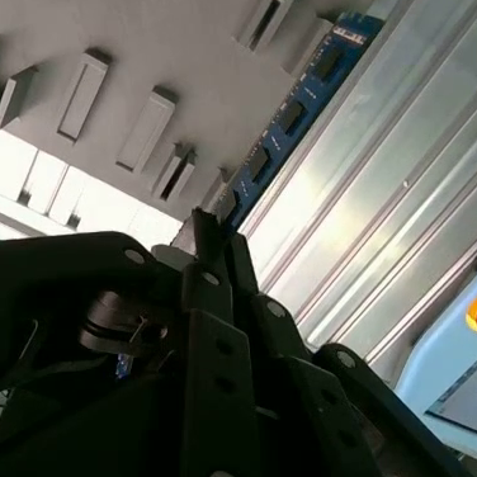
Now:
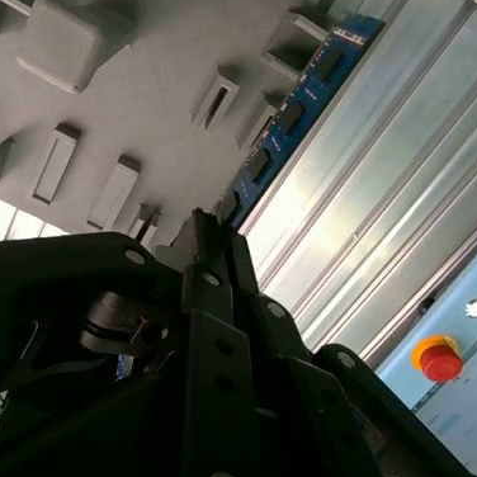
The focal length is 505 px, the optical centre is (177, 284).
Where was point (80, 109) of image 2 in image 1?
[112, 31]
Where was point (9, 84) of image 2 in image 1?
[33, 2]
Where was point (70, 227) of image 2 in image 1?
[96, 170]
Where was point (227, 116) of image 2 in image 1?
[274, 40]
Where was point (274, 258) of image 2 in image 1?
[318, 207]
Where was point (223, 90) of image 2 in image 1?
[275, 3]
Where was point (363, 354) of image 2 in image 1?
[409, 317]
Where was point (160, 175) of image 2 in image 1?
[197, 111]
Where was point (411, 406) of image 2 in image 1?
[463, 372]
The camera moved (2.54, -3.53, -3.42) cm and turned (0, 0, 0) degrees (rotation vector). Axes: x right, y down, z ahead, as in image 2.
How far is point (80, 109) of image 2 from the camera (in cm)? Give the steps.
Match in image 1: (112, 31)
Lens distortion: small
With the camera's turn undone = (112, 31) rotated by (0, 0, 0) degrees = (112, 31)
Parallax in y = 31 − 109 = -78 px
Pixels from centre = 31 − 284 = -253 px
Depth = (focal length × move down − pixels from centre × move ahead) ÷ parallax = (505 × (-3.53) − (-253) × (-3.42)) ÷ (-78) = (-1782.65 − 865.26) ÷ (-78) = -2647.91 ÷ (-78) = 33.9 cm
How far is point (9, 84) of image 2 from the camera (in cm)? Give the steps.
Match in image 1: (33, 2)
Lens distortion: small
With the camera's turn undone = (33, 2) rotated by (0, 0, 0) degrees = (33, 2)
Parallax in y = 2 − 84 = -82 px
Pixels from centre = 2 − 284 = -282 px
Depth = (focal length × move down − pixels from centre × move ahead) ÷ parallax = (505 × (-3.53) − (-282) × (-3.42)) ÷ (-82) = (-1782.65 − 964.44) ÷ (-82) = -2747.09 ÷ (-82) = 33.5 cm
